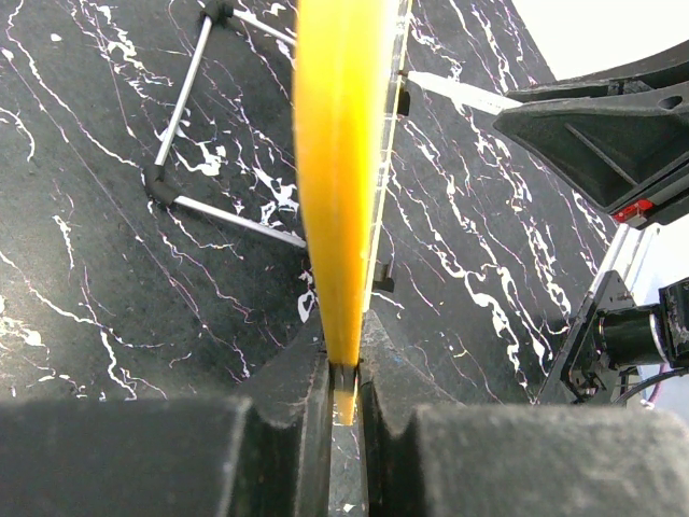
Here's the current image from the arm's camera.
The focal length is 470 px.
What's the z-distance of the surface at (661, 274) from the camera, in inches?
26.3 inches
how far away is the surface at (624, 237) from the camera in this shot
(in inches)
24.7 inches
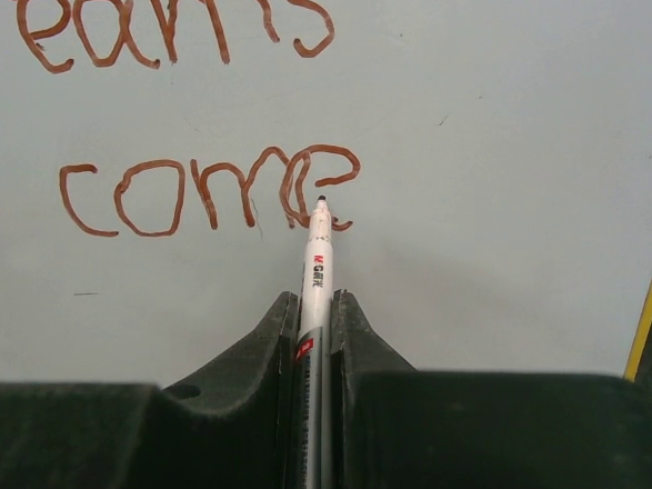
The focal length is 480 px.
What's the z-distance of the surface at (588, 122) from the camera, in inches?
7.8 inches
how far away is the surface at (614, 158) from the camera in this shot
(in inches)
8.1 inches
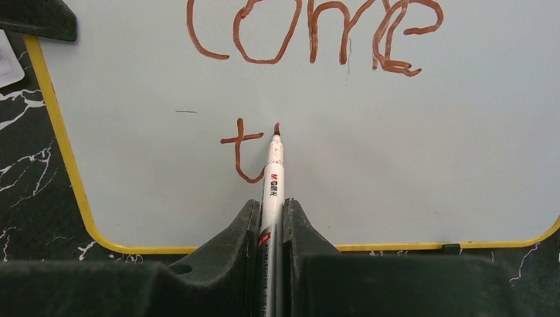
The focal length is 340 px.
What's the z-distance of the surface at (122, 143) from the camera, in inches?
7.8 inches
how far away is the surface at (64, 15) from the camera in this shot
(in inches)
6.2 inches
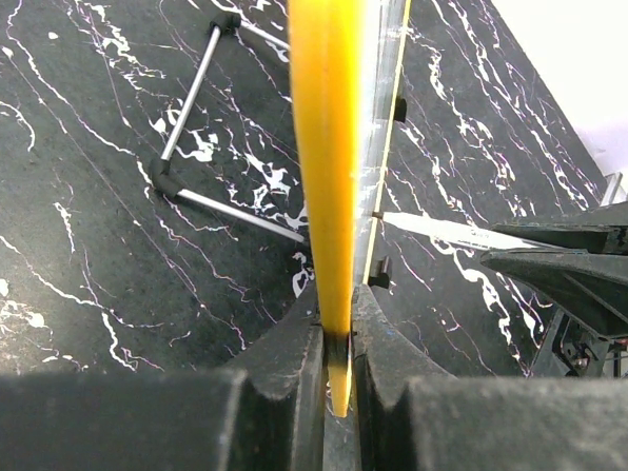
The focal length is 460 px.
What's the z-distance of the surface at (429, 90) from the camera, in inches?
18.1 inches
how far away is the surface at (470, 211) from the camera in this shot
(in inches)
17.1 inches
